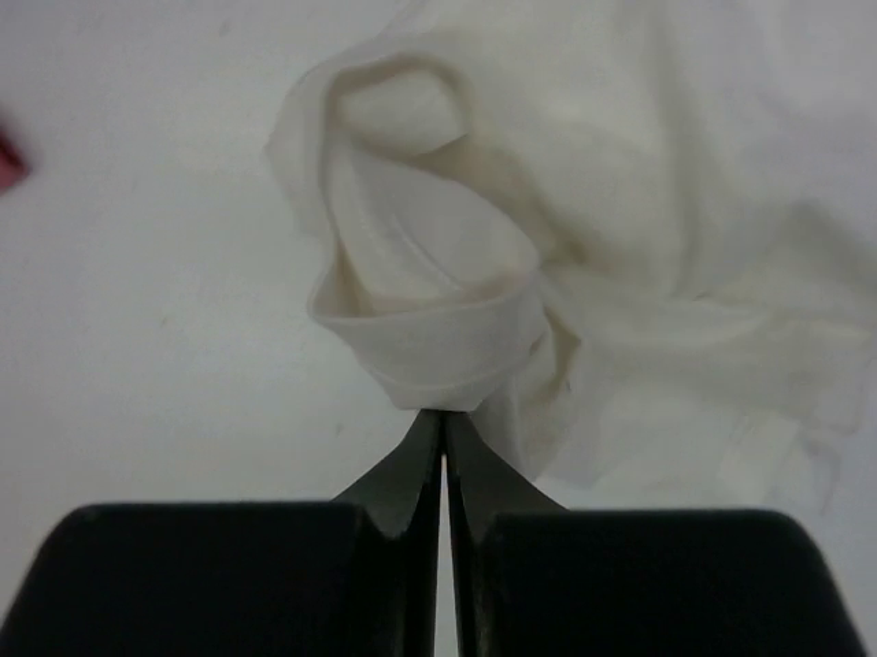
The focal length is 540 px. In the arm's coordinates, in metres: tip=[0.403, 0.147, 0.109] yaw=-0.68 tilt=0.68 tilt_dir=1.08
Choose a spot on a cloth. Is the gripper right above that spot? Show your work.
Cloth: pixel (589, 212)
Spot straight below the gripper: (444, 401)
Gap right in the picture ~ 0.044 m
Gap up in the picture ~ 0.052 m
Picture right, in the arm's axes = (cos(yaw), sin(yaw)) = (cos(-0.68), sin(-0.68)) = (0.778, -0.629)
Picture up, in the arm's axes = (-sin(yaw), cos(yaw)) = (0.629, 0.778)
Move = gap right * picture right + gap up * picture up = 0.044 * (0.778, -0.629) + 0.052 * (0.629, 0.778) = (0.067, 0.013) m
Goal = tip + move = (0.403, 0.147) + (0.067, 0.013) = (0.470, 0.160) m
Distance to move = sqrt(0.067**2 + 0.013**2) = 0.068 m
Lined up (within 0.02 m)? 0.068 >= 0.02, so no
